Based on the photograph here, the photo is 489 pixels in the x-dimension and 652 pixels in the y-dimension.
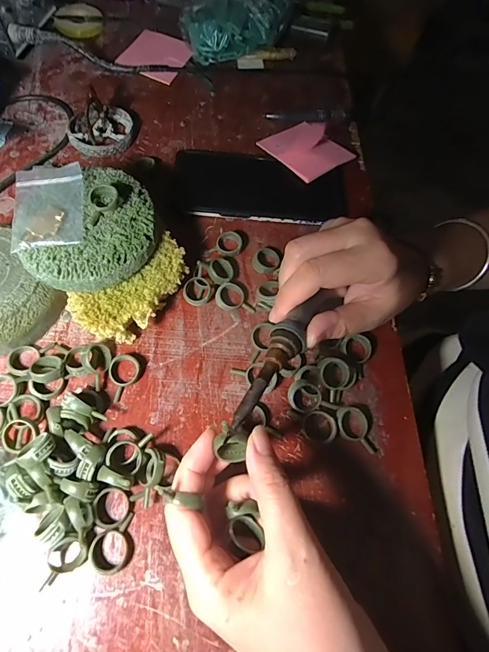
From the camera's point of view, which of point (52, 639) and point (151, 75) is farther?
point (151, 75)

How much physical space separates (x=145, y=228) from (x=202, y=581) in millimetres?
217

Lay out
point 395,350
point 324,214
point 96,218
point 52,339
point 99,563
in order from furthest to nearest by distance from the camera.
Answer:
point 324,214
point 395,350
point 52,339
point 96,218
point 99,563

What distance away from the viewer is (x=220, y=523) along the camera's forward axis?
0.229m

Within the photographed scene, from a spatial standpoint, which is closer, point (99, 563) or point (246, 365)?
point (99, 563)

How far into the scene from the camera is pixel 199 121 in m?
0.395

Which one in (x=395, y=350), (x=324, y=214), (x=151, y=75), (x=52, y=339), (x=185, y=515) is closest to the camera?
(x=185, y=515)

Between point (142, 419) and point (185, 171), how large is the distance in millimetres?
238

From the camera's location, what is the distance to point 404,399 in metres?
0.305

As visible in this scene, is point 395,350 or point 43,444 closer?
point 43,444

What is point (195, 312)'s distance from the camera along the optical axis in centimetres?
30.5

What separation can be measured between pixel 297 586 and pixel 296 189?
311 millimetres

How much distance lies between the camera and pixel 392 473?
28.2 cm

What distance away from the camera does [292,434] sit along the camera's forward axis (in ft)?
0.919

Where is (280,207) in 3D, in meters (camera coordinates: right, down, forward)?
(0.032, -0.115, 0.346)

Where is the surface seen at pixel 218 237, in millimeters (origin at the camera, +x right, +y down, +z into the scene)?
(-26, -83, 332)

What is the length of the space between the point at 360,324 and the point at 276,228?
14.0 cm

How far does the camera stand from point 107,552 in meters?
0.235

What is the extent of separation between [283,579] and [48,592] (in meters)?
0.149

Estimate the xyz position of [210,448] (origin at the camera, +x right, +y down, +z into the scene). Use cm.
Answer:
(-2.2, 7.1, 22.2)

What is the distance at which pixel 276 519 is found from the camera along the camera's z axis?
0.628ft

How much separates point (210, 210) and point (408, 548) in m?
0.300

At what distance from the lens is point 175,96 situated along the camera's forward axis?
40.2 cm
